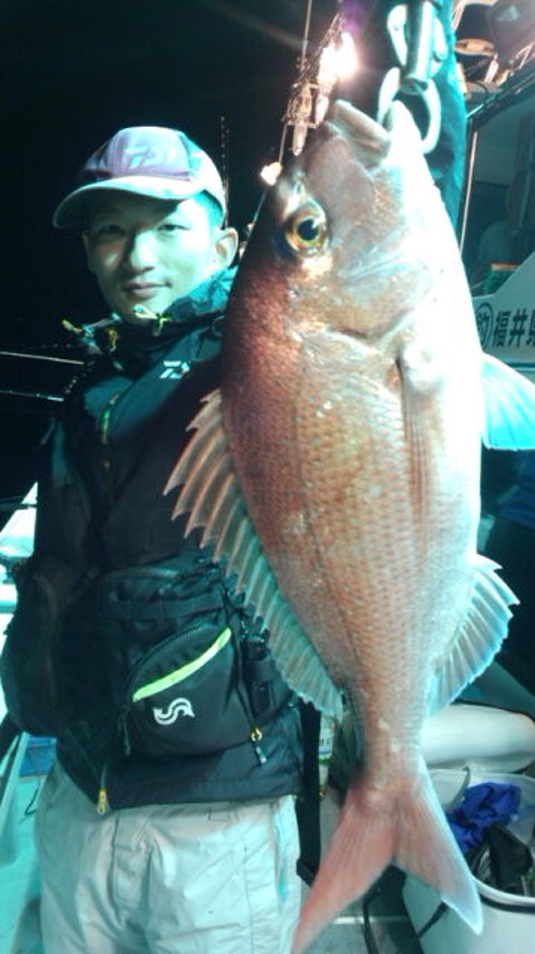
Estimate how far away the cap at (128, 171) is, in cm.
85.0
